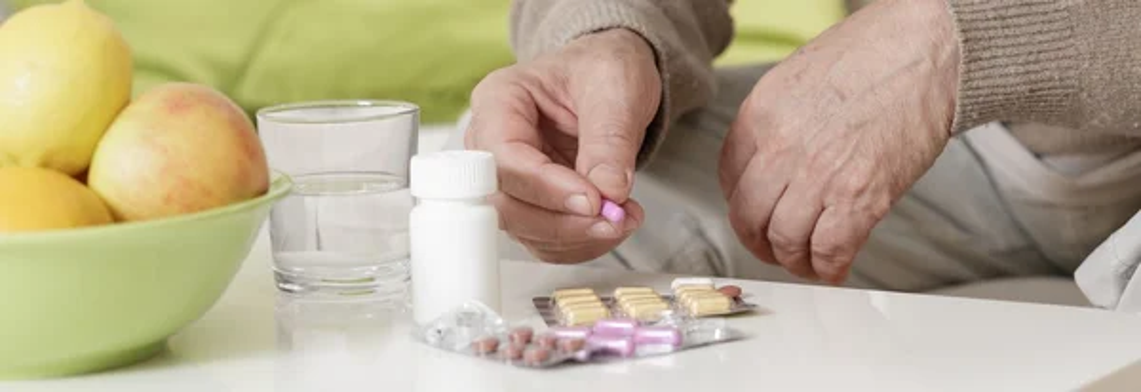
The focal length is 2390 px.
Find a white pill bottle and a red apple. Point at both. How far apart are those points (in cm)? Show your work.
White pill bottle: at (453, 233), depth ≈ 106.5 cm
Red apple: at (177, 155), depth ≈ 101.3 cm
Offset in the image plane ≈ 11.9 cm
Depth offset = 106.5 - 101.3 = 5.2 cm
Straight-line distance = sqrt(offset in the image plane^2 + depth offset^2) = sqrt(11.9^2 + 5.2^2) = 13.0 cm
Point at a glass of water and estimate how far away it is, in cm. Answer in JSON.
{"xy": [343, 195], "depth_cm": 114.6}
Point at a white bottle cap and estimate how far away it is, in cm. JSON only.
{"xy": [453, 174], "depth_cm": 105.1}
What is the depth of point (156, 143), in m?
1.013
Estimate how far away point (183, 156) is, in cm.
101.4
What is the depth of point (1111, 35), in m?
1.278
